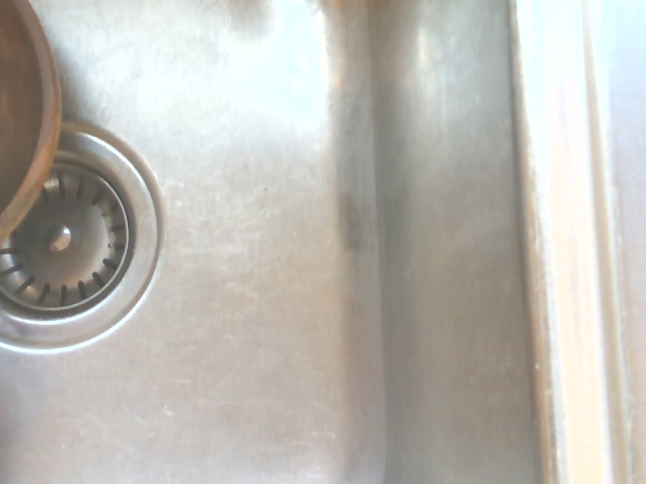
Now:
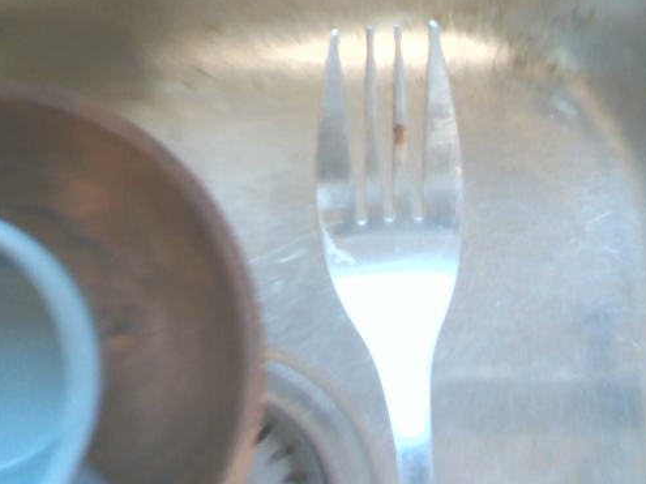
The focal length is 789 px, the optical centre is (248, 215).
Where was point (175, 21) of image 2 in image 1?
out of view
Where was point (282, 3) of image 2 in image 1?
out of view
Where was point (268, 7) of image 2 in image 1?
out of view
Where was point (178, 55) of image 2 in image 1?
out of view
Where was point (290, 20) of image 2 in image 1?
out of view
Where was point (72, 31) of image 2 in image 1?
out of view
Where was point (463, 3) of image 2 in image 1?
out of view
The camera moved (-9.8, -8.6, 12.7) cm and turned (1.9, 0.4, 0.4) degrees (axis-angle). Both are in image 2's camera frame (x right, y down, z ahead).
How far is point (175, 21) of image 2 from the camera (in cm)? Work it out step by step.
Same point in image 1: out of view, so can't triangulate
Depth ≈ 31.4 cm
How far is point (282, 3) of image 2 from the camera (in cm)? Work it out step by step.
Same point in image 1: out of view, so can't triangulate
Depth ≈ 31.2 cm
